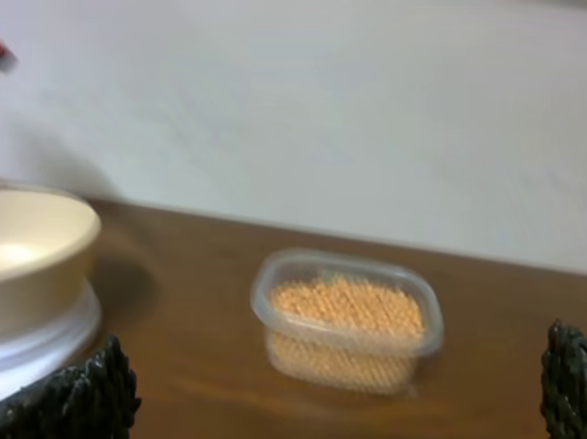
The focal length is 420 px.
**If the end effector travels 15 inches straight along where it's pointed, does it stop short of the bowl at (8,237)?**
No.

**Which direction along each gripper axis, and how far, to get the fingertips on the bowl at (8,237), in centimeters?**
left by 29.5, down by 9.3, forward by 26.6

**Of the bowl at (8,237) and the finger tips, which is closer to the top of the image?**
The bowl at (8,237).

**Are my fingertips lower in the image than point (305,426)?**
No.

